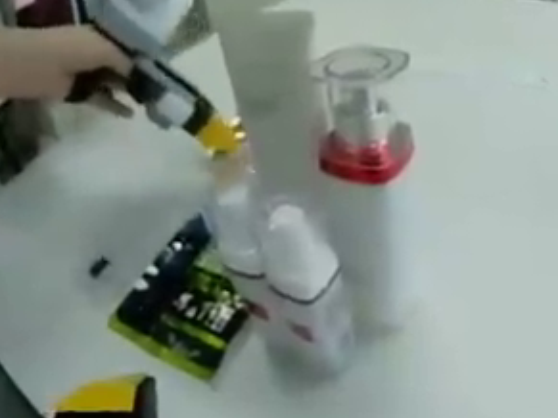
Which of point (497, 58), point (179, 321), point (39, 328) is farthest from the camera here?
point (497, 58)

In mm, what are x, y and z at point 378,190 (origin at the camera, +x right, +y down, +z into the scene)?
(43, -8, 172)

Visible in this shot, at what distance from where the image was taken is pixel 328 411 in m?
0.214

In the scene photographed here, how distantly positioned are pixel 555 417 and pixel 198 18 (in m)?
3.389

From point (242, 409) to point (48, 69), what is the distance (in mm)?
288

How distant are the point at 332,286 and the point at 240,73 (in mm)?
114

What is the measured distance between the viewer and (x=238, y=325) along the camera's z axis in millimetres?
272

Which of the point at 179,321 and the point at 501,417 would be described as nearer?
the point at 501,417

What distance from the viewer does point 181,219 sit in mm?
384

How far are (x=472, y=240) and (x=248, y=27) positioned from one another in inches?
8.68

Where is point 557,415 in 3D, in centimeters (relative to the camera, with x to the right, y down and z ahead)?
(14.8, 12.0, 16.6)

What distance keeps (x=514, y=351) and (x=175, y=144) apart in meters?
0.439

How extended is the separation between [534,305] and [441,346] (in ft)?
0.232

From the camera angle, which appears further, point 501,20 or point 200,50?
point 200,50

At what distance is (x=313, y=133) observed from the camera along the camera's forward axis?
0.634 feet

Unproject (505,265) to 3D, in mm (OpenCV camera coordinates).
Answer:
(159, 42, 255)

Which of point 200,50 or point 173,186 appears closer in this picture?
point 173,186

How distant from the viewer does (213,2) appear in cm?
278.7

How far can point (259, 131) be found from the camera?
0.212 metres

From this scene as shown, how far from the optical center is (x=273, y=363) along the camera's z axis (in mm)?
248

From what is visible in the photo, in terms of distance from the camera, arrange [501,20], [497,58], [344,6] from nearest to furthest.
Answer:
[497,58] < [501,20] < [344,6]

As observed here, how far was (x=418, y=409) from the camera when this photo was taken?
0.199 m

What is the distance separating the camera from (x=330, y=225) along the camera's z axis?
7.77 inches
